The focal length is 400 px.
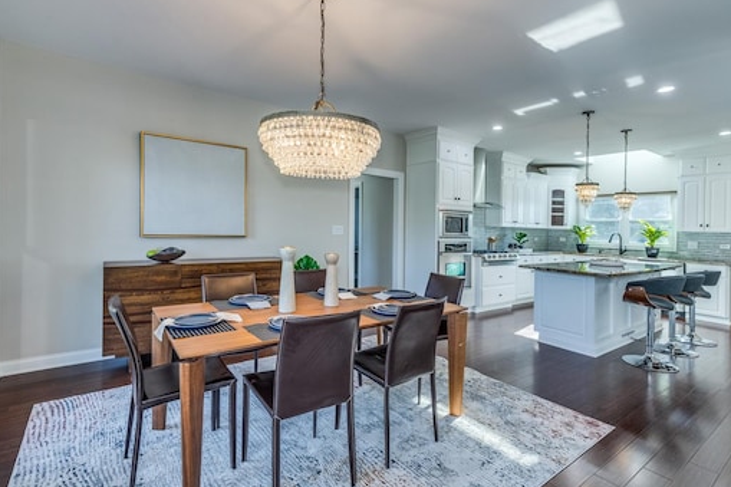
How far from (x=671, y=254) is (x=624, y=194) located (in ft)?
7.30

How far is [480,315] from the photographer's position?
5.74m

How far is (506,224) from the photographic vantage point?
693 centimetres

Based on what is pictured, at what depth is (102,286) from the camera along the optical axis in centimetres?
344

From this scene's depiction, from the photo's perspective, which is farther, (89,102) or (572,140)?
(572,140)

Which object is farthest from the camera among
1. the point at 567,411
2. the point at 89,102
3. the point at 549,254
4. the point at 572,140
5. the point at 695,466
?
the point at 549,254

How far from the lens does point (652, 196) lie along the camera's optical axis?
698 cm

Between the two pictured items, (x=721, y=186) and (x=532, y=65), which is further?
(x=721, y=186)

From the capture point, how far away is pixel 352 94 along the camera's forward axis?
4041 millimetres

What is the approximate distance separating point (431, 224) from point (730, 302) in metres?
4.29

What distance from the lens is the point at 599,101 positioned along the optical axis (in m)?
3.98

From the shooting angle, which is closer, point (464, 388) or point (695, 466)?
point (695, 466)

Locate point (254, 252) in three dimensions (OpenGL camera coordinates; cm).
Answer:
(-121, -9, -437)

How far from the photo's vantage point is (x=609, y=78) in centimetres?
338

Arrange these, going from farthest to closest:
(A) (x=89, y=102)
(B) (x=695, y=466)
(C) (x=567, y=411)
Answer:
(A) (x=89, y=102), (C) (x=567, y=411), (B) (x=695, y=466)

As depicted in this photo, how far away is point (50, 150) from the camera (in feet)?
10.7

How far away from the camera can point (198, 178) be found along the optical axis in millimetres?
3925

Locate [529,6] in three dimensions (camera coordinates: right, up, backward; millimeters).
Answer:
(990, 1434, -2350)

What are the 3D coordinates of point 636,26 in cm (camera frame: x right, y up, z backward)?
(177, 141, -254)

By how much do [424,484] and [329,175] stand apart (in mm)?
1833

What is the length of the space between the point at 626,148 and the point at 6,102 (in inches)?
286

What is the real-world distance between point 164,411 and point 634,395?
11.0 ft

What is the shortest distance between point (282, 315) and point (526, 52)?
8.54 feet
